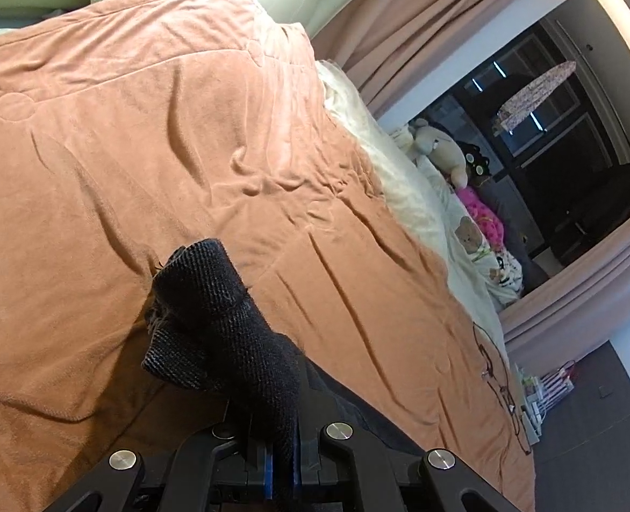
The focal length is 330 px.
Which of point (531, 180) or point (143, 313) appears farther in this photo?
point (531, 180)

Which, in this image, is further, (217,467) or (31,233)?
(31,233)

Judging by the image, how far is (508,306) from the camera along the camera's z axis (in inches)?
65.98

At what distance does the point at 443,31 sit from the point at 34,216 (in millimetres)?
1592

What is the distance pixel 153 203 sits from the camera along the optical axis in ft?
0.938

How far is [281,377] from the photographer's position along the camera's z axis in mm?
82

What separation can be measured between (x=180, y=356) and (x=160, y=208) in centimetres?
25.0

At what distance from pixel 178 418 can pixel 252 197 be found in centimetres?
32.5

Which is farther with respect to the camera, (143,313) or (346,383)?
(346,383)

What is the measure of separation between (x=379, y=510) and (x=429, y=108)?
2.359 metres

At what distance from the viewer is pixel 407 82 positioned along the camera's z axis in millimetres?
1316

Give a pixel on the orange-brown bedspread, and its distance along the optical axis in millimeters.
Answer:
[59,206], 204 millimeters

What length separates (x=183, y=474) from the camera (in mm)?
57

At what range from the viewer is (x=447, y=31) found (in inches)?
44.76

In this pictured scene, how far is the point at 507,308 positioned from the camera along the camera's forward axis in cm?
165.9

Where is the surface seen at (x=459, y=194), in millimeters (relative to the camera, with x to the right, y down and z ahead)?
(798, -343, 1675)

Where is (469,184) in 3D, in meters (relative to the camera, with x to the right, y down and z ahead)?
(0.940, -0.436, 1.812)

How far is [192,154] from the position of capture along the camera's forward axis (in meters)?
0.362
